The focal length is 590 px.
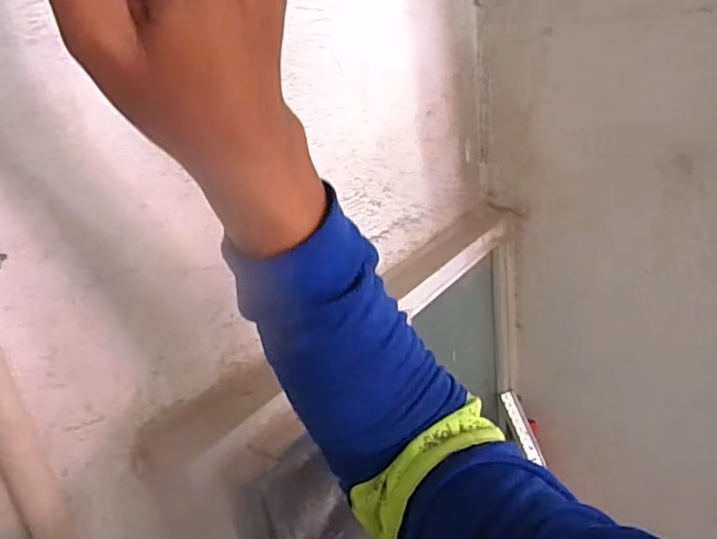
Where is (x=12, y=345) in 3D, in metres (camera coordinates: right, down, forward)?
(-0.235, 0.052, 0.403)

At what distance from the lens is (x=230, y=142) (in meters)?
0.216

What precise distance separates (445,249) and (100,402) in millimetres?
514

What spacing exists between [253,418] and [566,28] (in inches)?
25.98

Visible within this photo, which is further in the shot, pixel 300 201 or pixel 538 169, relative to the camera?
pixel 538 169

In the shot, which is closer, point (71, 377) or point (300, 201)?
point (300, 201)

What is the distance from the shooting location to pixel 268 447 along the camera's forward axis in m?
0.513

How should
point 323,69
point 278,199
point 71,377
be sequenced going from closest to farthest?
point 278,199, point 71,377, point 323,69

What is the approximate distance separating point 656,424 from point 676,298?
0.744ft

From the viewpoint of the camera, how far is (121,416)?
1.571ft

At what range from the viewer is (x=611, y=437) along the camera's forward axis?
100.5 centimetres

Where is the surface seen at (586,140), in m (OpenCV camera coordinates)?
(0.333, -0.187, 0.855)

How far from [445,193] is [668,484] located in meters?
0.616

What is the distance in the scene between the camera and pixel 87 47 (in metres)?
0.187

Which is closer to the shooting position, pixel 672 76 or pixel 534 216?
pixel 672 76

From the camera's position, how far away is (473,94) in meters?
0.909

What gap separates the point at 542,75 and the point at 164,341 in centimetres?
65.0

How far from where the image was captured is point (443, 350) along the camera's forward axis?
0.940m

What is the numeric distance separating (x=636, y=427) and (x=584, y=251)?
318 millimetres

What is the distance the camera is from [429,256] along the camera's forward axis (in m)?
0.820

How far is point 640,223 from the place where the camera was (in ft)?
2.800

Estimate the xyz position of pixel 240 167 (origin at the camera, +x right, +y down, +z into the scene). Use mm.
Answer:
(-45, -38, 225)

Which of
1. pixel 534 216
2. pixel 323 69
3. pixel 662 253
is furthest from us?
pixel 534 216
